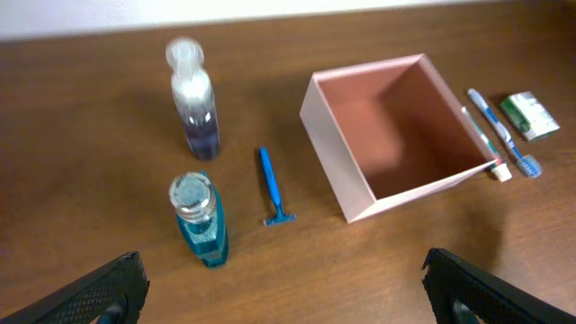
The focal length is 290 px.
Looking at the green packet at (531, 118), how wide is it? (in mm) Number only. Answer: 63
Say the depth of the green packet at (531, 118). (in mm) Number only. Answer: 520
What would a ruler say the green packet at (531, 118) is, lengthwise? (in mm) Number only. Answer: 88
The bottle at (193, 93) — depth? (in mm) Number only. Answer: 310
